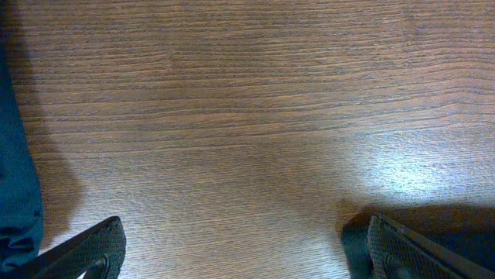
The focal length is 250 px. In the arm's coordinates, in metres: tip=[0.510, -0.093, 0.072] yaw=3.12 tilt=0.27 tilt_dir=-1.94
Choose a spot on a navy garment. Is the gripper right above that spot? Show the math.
Navy garment: at (21, 206)
Going straight down, the gripper lands at: (236, 165)
Gap right in the image ≈ -0.130 m
Gap up in the image ≈ -0.018 m
Image right, in the arm's axes = (cos(yaw), sin(yaw)) = (cos(3.12), sin(3.12)) = (-1.000, 0.022)
Image up, in the arm's axes = (-sin(yaw), cos(yaw)) = (-0.022, -1.000)
Move = gap right × image right + gap up × image up = -0.130 × (-1.000, 0.022) + (-0.018) × (-0.022, -1.000) = (0.130, 0.015) m
Goal = tip + move = (0.510, -0.093) + (0.130, 0.015) = (0.640, -0.078) m
Length of the move = √(0.130² + 0.015²) = 0.131 m
Lined up (within 0.02 m)? 0.131 ≥ 0.02, so no
